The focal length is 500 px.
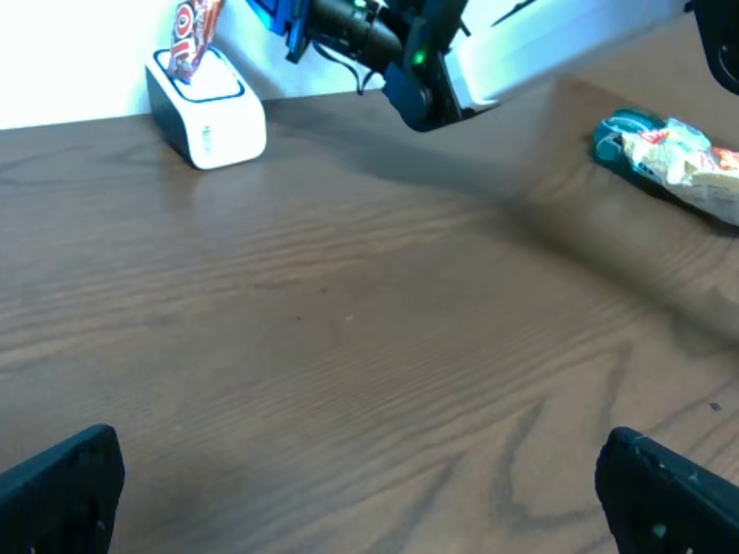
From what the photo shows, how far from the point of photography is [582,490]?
30.1cm

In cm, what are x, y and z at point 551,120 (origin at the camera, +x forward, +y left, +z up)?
(79.5, -28.8, 24.7)

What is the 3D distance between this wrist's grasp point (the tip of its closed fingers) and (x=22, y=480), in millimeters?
53

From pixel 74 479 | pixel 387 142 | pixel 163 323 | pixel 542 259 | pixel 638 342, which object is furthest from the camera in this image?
pixel 387 142

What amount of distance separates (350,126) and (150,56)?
0.25 m

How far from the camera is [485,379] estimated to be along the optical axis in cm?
35.6

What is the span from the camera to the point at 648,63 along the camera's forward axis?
0.89 metres

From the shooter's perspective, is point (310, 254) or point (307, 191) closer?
point (310, 254)

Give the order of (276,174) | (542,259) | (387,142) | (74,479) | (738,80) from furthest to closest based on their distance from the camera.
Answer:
(387,142), (276,174), (542,259), (738,80), (74,479)

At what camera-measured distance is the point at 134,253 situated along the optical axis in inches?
15.57

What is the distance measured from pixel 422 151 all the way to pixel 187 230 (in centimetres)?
32.2

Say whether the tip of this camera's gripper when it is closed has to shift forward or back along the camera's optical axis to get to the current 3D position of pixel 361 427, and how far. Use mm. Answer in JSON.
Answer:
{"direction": "forward", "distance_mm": 213}

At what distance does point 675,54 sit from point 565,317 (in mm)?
692

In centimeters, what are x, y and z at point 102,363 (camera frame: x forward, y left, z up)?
(31.1, 17.0, -5.5)

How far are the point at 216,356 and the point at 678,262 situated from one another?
469 millimetres

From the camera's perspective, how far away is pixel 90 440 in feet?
0.29

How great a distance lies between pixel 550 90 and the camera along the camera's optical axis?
0.92m

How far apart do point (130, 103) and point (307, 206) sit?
0.887ft

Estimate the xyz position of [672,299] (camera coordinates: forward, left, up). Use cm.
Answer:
(47.0, -28.1, -2.1)

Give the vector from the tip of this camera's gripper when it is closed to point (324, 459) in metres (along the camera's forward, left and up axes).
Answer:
(0.193, 0.023, -0.072)

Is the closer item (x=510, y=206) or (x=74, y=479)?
(x=74, y=479)

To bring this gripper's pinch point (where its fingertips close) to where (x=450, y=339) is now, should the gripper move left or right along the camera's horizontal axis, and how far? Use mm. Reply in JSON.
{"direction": "right", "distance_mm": 64}

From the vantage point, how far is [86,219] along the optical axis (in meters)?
0.42

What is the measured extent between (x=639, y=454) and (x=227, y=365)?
0.28 metres

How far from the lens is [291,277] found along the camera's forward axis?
1.330 ft

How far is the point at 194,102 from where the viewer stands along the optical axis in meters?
0.48
